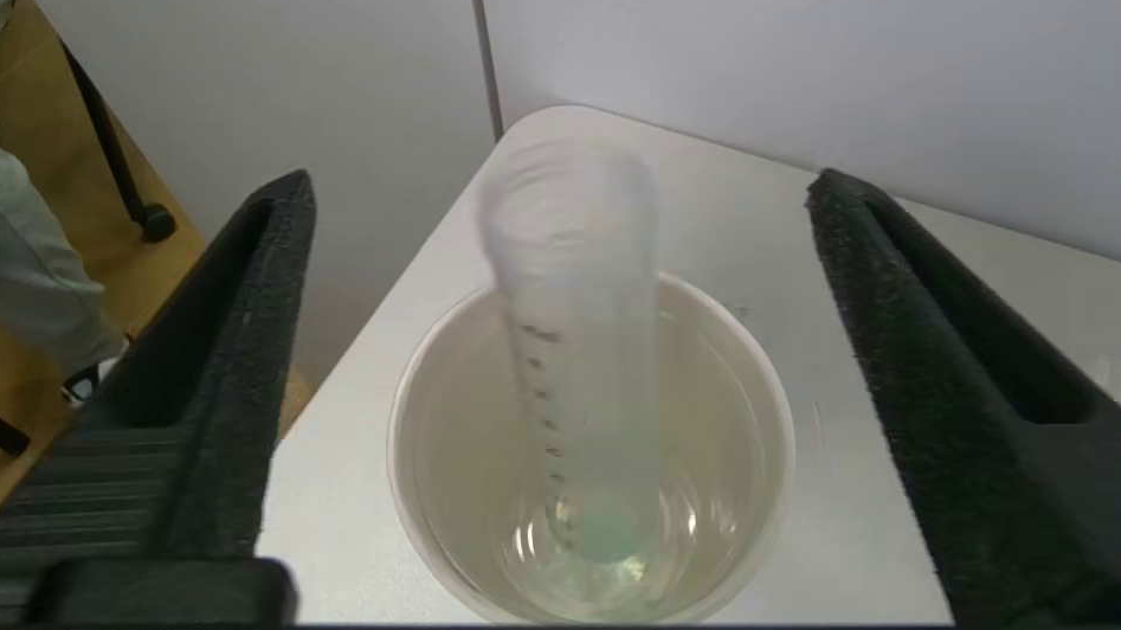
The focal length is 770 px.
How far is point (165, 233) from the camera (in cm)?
145.6
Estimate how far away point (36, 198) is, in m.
0.946
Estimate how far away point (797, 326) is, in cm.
27.5
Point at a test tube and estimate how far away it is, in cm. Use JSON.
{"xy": [568, 195], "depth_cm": 29.7}
